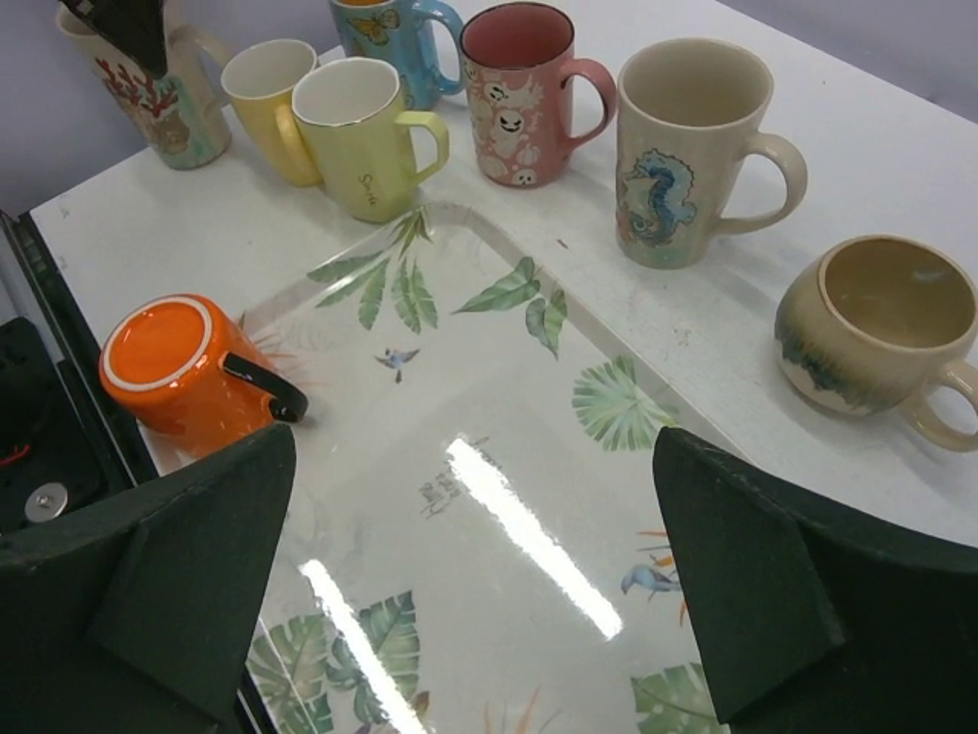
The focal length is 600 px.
Which direction, right or left, takes the gripper farther from the yellow handle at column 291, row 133?
right
Regarding the picture, is the leaf-patterned tray at column 474, row 574 down or up from the yellow handle?
down
Given that the yellow handle won't move, must the leaf-patterned tray at column 474, row 574 go left or right to reach it?
left
